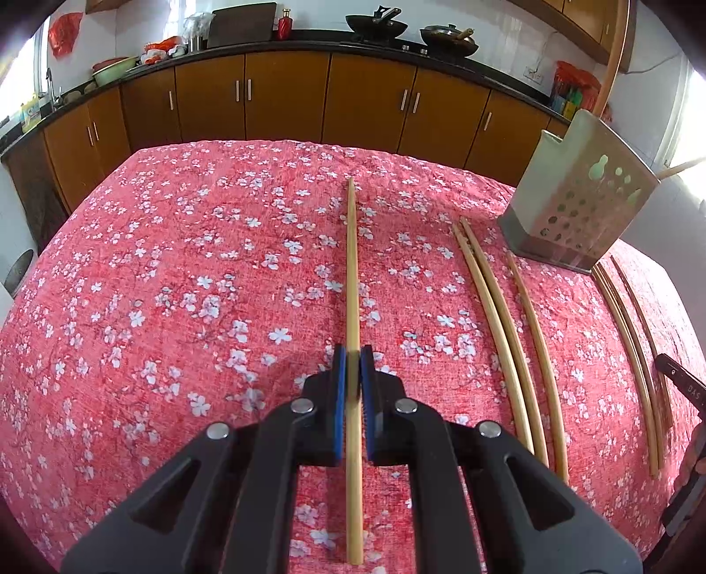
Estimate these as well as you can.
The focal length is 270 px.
Input: The spot at <236, 212> or the spot at <120, 336>, which one's closer?
Output: The spot at <120, 336>.
Input: Is the spot at <506, 198> farther from the camera than the spot at <214, 368>? Yes or no?
Output: Yes.
Input: The spot at <217, 80> is less than 30 cm from camera, true? Yes or no?
Output: No.
